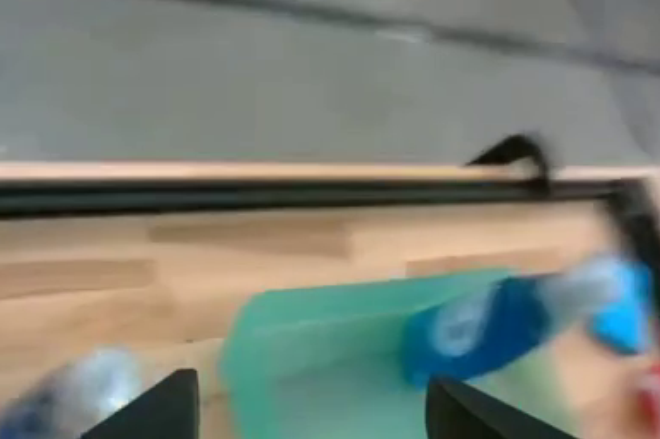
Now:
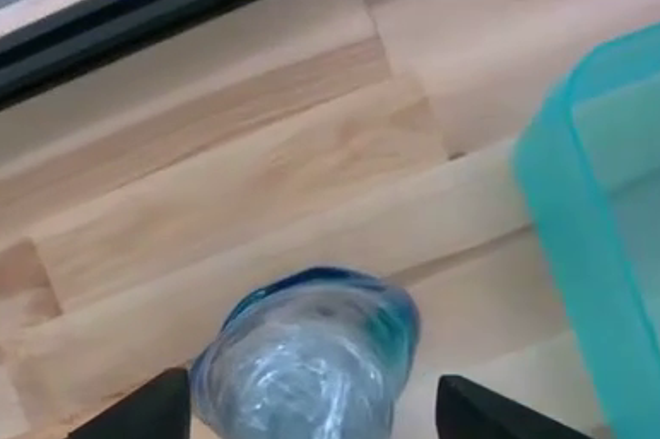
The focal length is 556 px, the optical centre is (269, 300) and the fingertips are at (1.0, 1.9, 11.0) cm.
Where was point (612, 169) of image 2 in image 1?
[274, 367]
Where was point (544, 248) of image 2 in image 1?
[236, 409]
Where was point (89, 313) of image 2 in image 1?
out of view
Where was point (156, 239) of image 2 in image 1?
out of view
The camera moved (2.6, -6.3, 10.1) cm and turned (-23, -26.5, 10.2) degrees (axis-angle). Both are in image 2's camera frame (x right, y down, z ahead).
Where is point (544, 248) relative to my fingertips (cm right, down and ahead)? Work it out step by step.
Same point in image 1: (236, 409)
Lens distortion: small
With the camera's turn undone = (236, 409) rotated by (23, 26.5, -10.2) degrees = (510, 158)
Parallax in y = 158 − 248 = -90 px
Pixels from centre = 158 − 300 = -142 px
Depth = (focal length × move down − pixels from centre × move ahead) ÷ parallax = (556 × (-6.3) − (-142) × 10.1) ÷ (-90) = (-3502.8 − (-1434.2)) ÷ (-90) = -2068.6 ÷ (-90) = 23.0 cm
Right of the camera = (x − centre x) × depth ÷ focal length = (544 − 269) × 23.0 ÷ 556 = 11.4 cm
Down from the camera = (y − centre y) × depth ÷ focal length = (248 − 300) × 23.0 ÷ 556 = -2.2 cm
Offset = (right, down, depth) − fingertips = (11.4, -2.2, 23.0) − (1.0, 1.9, 11.0) = (10.4, -4.1, 12.0) cm
Between the fingers? no
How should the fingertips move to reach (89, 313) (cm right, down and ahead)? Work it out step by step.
Same point in image 1: out of view, so can't triangulate
Depth by eye ≈ 25.2 cm
Right of the camera = (x − centre x) × depth ÷ focal length = (89 − 269) × 25.2 ÷ 556 = -8.2 cm
Down from the camera = (y − centre y) × depth ÷ focal length = (313 − 300) × 25.2 ÷ 556 = 0.6 cm
Offset = (right, down, depth) − fingertips = (-8.2, 0.6, 25.2) − (1.0, 1.9, 11.0) = (-9.2, -1.3, 14.2) cm
Between the fingers? no
